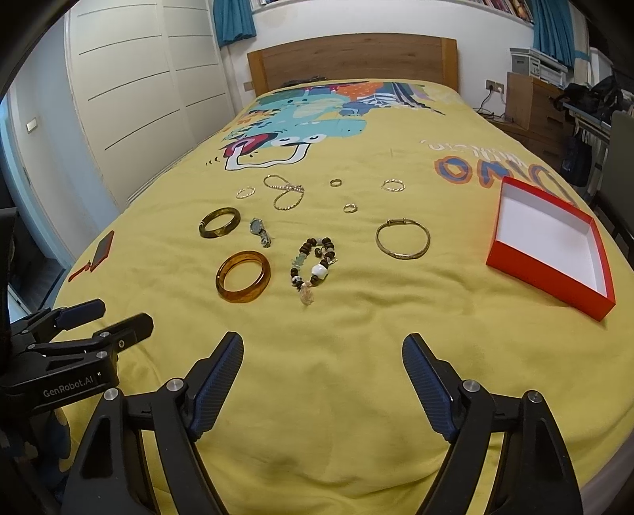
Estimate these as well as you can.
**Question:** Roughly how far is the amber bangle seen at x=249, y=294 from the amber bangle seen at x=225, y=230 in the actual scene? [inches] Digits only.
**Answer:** 5.8

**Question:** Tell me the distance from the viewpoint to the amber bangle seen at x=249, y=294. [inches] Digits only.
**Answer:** 10.6

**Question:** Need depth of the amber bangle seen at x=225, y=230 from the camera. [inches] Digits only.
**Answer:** 14.2

